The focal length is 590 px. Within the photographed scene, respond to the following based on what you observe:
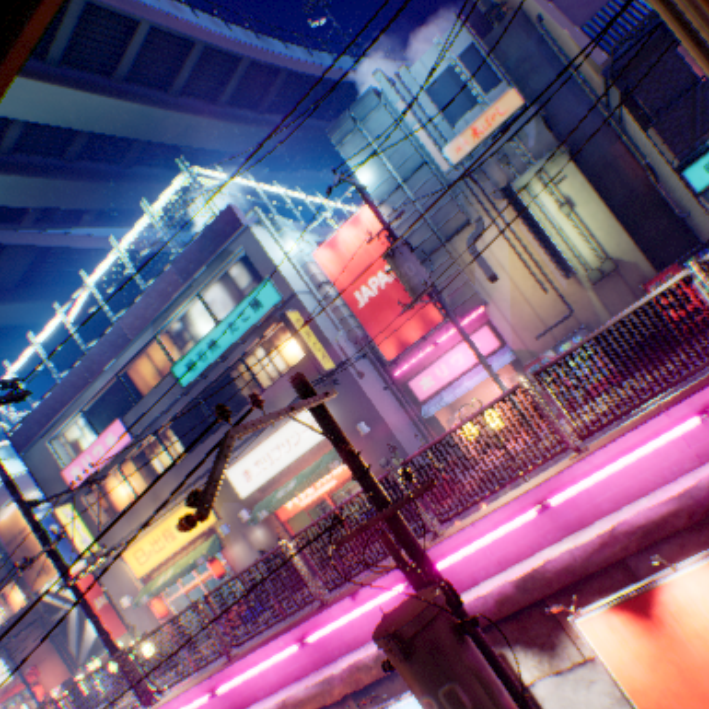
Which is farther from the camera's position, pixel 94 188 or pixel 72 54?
pixel 94 188

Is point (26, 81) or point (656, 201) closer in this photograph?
point (656, 201)

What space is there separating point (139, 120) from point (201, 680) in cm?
2815

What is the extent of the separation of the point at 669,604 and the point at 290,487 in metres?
16.8

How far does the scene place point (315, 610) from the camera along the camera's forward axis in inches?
387

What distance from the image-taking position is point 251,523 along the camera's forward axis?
22162 mm

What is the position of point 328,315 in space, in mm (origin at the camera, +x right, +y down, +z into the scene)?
(-881, -1355, 21657)

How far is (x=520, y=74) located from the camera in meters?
21.2

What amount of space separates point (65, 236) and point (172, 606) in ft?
90.7

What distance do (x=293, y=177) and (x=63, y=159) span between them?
19109 mm

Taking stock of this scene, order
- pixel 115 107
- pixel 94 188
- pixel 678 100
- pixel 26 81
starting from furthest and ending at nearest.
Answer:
pixel 94 188
pixel 115 107
pixel 26 81
pixel 678 100

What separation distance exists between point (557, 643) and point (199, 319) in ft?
62.5

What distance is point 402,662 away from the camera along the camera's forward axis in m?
5.61

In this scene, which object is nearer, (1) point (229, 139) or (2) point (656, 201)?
(2) point (656, 201)

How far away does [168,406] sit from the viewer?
2408cm

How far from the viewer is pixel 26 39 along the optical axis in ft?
25.7

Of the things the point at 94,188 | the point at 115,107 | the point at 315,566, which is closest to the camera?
the point at 315,566

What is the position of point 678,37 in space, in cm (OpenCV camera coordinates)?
(284, -275, 511)

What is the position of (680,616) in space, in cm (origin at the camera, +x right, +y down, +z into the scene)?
(368, 296, 629)

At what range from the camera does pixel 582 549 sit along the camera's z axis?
23.4ft

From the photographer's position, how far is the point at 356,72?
43708 mm

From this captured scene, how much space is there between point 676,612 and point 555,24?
16.5 meters

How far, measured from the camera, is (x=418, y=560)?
21.9 feet
